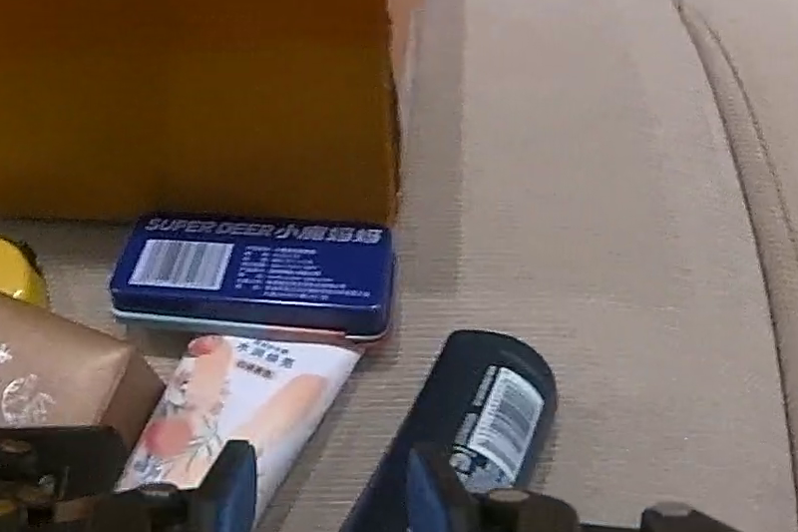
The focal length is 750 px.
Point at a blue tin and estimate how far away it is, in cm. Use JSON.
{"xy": [256, 279], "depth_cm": 21.8}
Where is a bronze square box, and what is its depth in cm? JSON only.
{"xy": [27, 374], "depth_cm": 18.8}
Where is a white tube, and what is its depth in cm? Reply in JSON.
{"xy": [236, 409], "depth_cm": 19.5}
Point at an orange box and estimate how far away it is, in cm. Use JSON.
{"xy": [107, 50], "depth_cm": 20.3}
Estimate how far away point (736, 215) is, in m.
0.25
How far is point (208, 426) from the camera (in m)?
0.19
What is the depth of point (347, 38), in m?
0.19
